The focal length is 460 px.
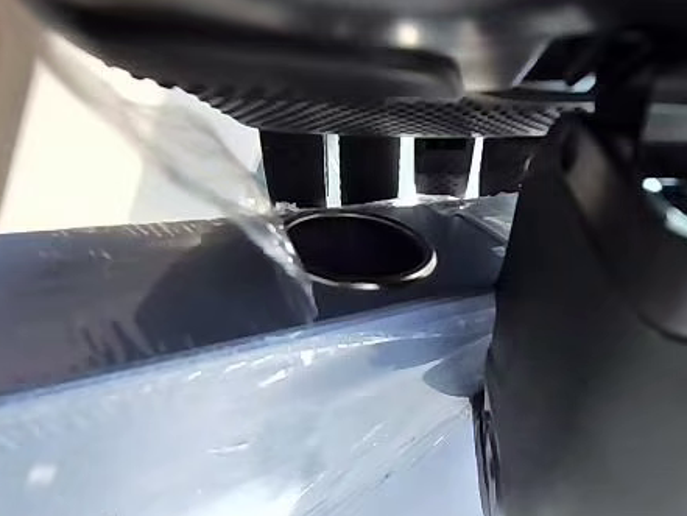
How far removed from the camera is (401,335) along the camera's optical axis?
0.241 ft

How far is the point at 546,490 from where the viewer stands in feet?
0.214

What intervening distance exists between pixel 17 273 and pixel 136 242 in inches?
0.67

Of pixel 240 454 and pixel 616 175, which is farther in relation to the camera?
pixel 240 454

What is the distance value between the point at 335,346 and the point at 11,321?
0.154 ft

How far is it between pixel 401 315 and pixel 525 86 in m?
0.038

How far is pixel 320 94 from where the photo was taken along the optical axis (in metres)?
0.059

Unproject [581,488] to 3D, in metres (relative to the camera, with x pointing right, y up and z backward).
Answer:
(0.033, -0.032, -0.061)

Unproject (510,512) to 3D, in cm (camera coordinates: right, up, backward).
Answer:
(2.7, -4.1, -7.3)

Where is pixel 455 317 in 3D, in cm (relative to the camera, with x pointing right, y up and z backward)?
(1.8, -1.0, -7.3)

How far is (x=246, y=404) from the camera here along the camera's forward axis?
0.244 ft

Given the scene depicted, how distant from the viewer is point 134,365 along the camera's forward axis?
2.72 inches

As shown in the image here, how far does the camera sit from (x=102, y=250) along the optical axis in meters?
0.087

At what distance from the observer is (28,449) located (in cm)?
7.1

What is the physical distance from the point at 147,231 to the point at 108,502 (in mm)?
44

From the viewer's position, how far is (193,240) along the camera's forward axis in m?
0.087

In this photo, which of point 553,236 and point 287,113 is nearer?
point 553,236

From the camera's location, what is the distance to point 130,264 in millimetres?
84

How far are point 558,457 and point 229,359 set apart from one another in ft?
0.157

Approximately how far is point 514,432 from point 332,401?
29 millimetres

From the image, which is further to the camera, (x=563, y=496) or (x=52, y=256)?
(x=52, y=256)
